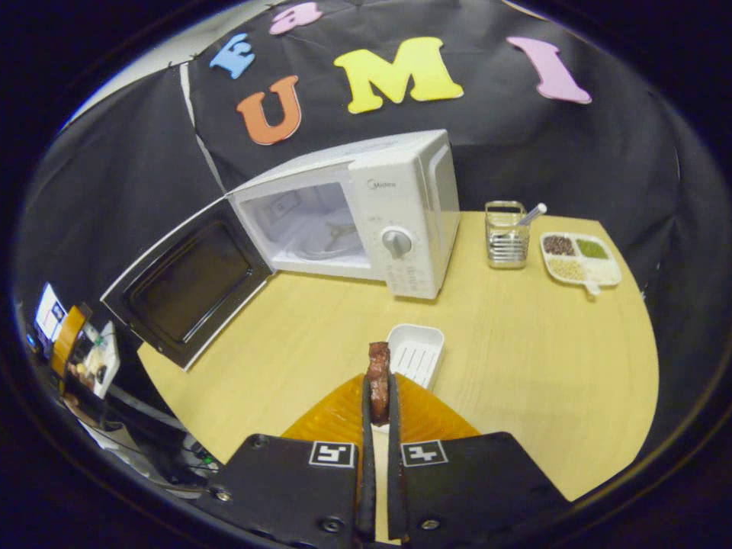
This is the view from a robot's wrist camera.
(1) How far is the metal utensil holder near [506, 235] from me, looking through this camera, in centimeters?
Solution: About 42.3 centimeters.
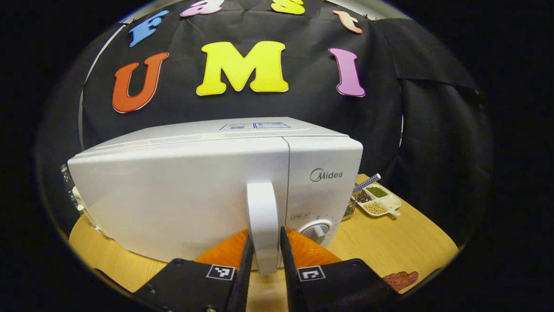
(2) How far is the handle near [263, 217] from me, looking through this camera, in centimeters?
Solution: About 9.9 centimeters.
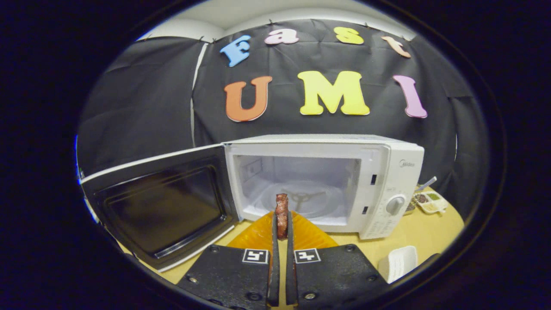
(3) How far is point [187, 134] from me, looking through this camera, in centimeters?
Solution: About 69.2 centimeters.
